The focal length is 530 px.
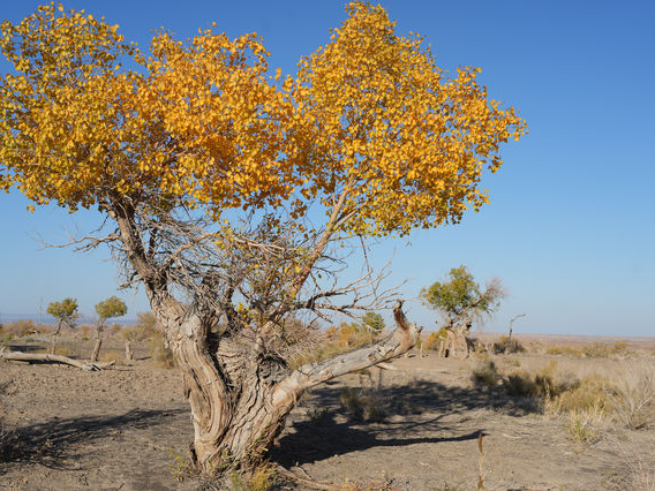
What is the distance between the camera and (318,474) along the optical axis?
776cm

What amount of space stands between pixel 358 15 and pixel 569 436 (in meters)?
9.13

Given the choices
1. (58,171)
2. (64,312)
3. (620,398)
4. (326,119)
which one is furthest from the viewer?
(64,312)

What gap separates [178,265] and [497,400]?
34.3ft

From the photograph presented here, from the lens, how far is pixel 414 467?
27.1ft

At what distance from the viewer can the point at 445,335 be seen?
3264 centimetres

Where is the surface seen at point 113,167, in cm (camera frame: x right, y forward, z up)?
(-326, 802, 119)

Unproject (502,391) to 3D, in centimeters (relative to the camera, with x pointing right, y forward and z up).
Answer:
(530, 1591, -442)

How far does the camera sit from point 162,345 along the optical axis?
18.3m

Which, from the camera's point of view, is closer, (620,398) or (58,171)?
(58,171)

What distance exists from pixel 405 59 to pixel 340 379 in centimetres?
1087

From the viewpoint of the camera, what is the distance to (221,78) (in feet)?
26.1

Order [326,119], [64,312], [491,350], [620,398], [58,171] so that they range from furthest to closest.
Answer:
[64,312], [491,350], [620,398], [326,119], [58,171]

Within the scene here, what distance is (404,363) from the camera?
854 inches

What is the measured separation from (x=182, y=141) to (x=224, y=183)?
1.21 metres

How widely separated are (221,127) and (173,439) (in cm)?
524

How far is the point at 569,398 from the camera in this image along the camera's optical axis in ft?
44.8

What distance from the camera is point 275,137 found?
27.7ft

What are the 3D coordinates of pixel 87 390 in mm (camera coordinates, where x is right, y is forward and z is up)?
(-5904, 12912, -3554)

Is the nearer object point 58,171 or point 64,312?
point 58,171

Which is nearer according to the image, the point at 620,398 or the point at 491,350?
the point at 620,398

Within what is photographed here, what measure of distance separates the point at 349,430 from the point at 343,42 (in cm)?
776

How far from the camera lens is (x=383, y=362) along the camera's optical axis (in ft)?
24.2
